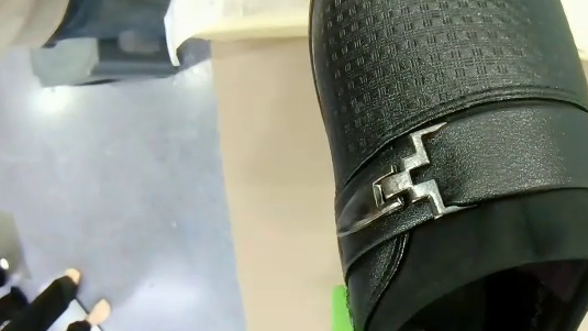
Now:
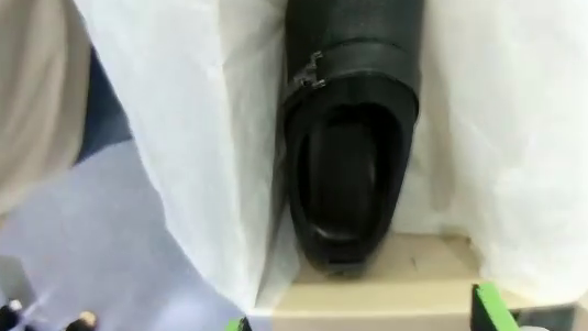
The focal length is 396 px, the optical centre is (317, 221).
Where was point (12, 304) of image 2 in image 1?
[1, 262]
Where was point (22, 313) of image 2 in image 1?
[10, 274]
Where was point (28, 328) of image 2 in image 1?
[14, 289]
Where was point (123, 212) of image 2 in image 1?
[116, 165]
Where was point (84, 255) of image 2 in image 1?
[74, 210]
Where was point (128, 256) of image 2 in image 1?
[117, 211]
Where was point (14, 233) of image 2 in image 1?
[9, 188]
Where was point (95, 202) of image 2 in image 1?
[89, 155]
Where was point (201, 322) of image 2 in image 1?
[185, 282]
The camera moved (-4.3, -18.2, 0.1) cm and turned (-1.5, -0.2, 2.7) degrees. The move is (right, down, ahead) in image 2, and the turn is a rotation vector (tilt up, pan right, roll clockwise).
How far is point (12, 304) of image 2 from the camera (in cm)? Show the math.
Match in image 1: (1, 262)
Lens distortion: too large to triangulate
Depth by eye ≈ 167.1 cm
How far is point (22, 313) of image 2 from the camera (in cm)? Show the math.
Match in image 1: (10, 274)
Lens distortion: too large to triangulate
Depth by eye ≈ 169.3 cm
